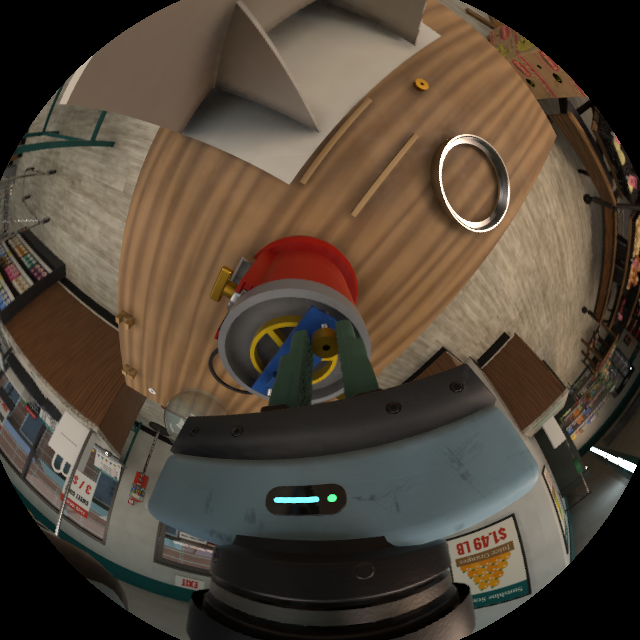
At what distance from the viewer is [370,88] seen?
150 mm

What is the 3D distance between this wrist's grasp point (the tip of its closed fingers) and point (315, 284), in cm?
4.5

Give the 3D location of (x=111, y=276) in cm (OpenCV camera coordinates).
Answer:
(-154.7, -32.3, 98.7)

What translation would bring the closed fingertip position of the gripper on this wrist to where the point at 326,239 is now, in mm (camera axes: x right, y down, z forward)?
(6, -124, 126)

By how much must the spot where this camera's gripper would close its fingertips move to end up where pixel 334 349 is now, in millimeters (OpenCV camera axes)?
(7, 9, -2)

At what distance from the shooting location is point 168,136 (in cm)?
16.4

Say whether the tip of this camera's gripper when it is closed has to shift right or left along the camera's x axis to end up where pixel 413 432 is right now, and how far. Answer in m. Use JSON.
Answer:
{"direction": "right", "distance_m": 0.021}

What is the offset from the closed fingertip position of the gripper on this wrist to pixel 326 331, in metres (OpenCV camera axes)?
(0.002, -0.004, -0.004)

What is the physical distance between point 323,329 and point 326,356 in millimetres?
21

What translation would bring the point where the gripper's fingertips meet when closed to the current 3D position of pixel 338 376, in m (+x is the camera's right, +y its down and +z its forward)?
(0.018, 0.052, 0.080)

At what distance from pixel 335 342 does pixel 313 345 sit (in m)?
0.016

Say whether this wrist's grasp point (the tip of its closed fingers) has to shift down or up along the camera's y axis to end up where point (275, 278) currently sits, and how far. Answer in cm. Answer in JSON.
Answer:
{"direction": "up", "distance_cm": 5.0}

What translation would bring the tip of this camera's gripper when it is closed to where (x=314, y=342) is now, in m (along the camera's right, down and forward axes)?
(-0.007, 0.003, -0.006)

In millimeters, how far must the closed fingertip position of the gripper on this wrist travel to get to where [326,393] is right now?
108

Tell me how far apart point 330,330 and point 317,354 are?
0.066 ft

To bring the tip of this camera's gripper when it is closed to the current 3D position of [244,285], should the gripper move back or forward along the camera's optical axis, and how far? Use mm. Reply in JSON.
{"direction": "forward", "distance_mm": 22}

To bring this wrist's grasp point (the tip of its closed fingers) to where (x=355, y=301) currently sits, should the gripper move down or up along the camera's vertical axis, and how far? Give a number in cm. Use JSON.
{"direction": "up", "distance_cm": 4.0}

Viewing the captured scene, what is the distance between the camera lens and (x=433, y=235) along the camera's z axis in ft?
0.903

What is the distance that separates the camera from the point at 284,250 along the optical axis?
0.265 metres

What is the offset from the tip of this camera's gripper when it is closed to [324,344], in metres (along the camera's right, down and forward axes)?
(0.000, 0.005, -0.005)
